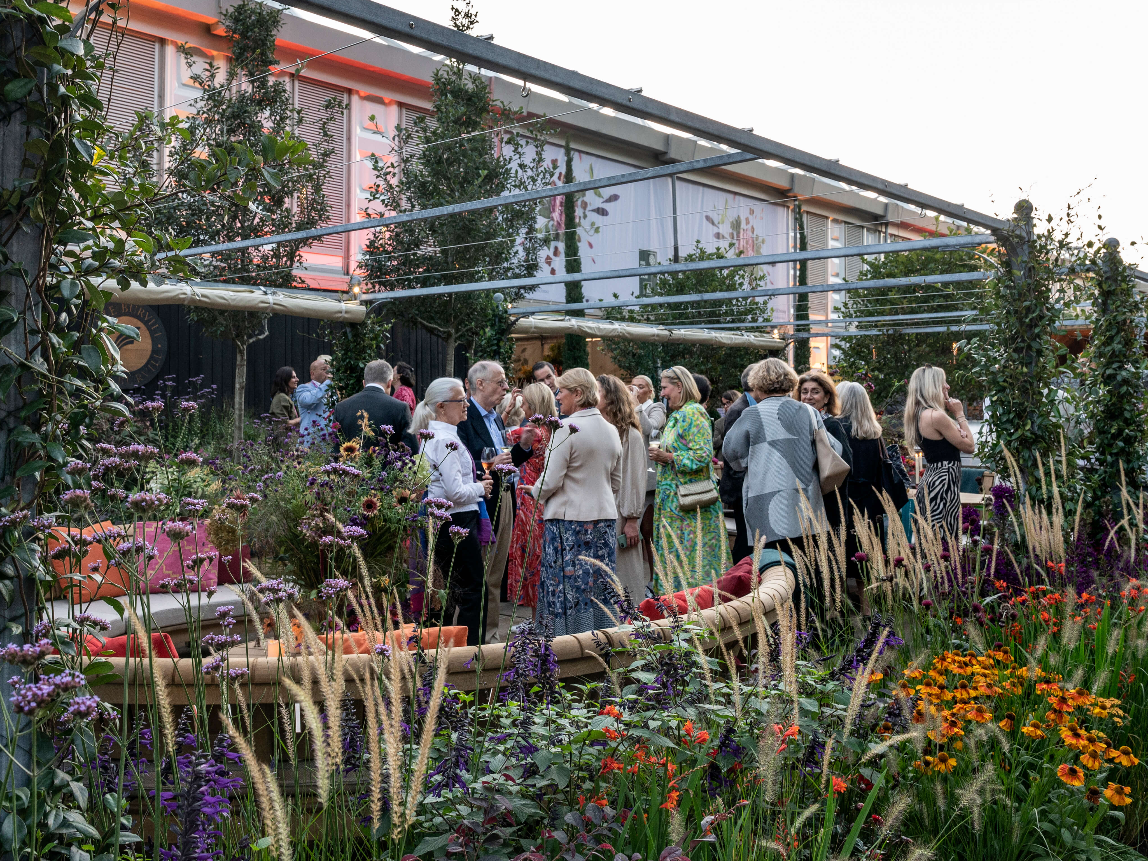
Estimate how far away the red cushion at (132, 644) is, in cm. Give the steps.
Edges: (83, 643), (174, 646)
True size ≈ 25.6 cm
Size in the image = √((174 - 83)² + (646 - 643)²) = 91 px
Focal length ≈ 990 px
Depth = focal length · true size / size in the image = 990 · 25.6 / 91 = 278.5 cm
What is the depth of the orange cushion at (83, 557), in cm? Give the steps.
Edges: (88, 526), (88, 602)
True size ≈ 13.7 cm
Size in the image = 602 - 526 = 76 px
Depth = focal length · true size / size in the image = 990 · 13.7 / 76 = 178.5 cm
